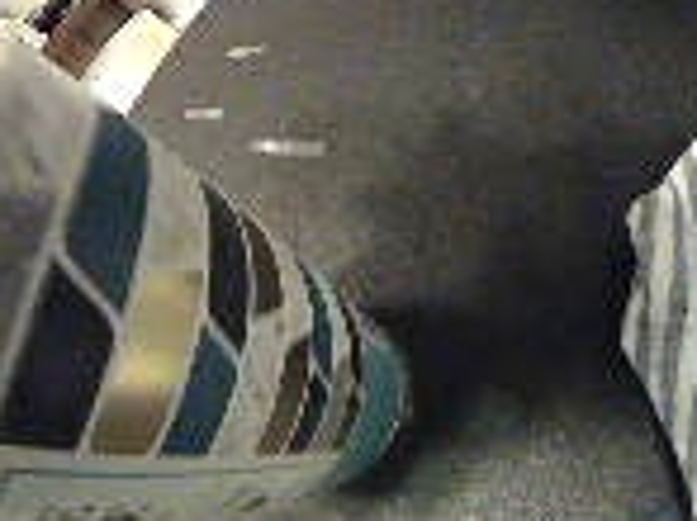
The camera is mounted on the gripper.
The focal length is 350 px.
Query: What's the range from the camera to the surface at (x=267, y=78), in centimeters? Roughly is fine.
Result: 23 centimeters.
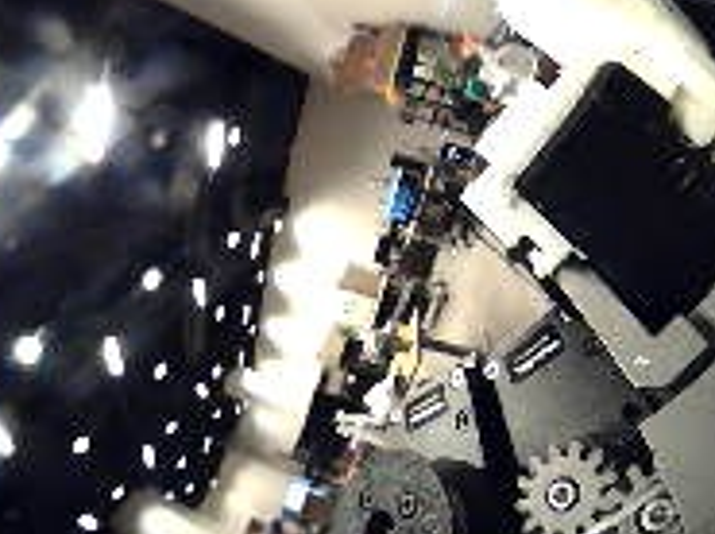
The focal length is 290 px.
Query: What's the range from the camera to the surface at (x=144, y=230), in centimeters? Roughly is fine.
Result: 315 centimeters.
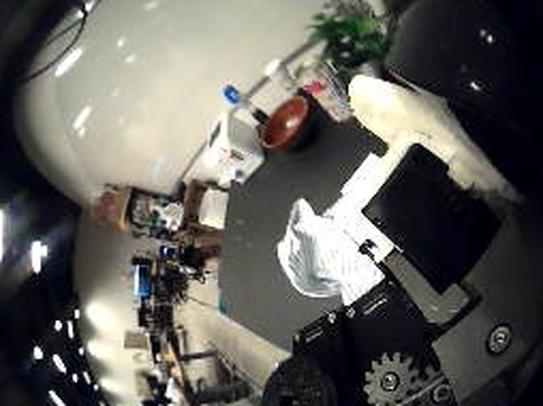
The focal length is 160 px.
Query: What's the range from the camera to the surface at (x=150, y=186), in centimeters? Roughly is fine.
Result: 168 centimeters.
